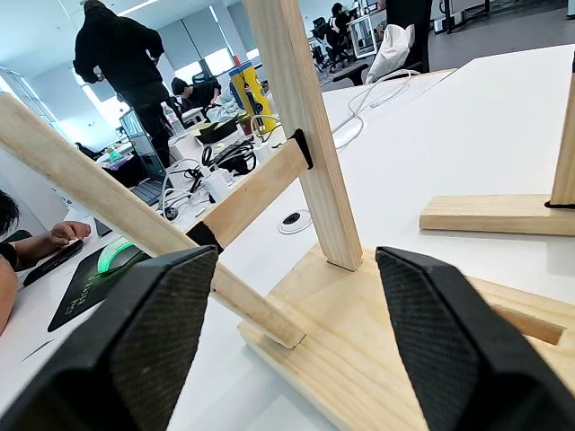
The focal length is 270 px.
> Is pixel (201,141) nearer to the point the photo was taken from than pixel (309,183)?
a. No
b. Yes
a
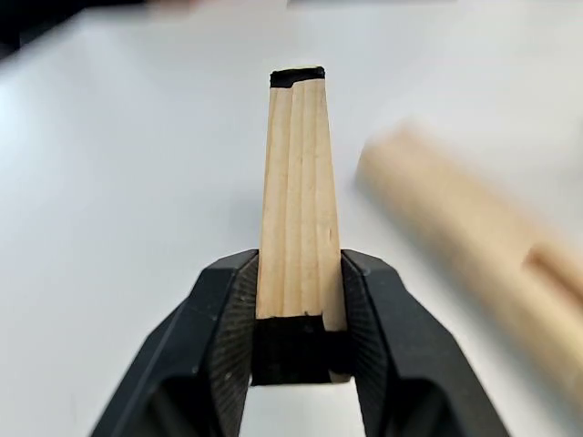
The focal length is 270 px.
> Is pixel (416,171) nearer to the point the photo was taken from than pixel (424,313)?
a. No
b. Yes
a
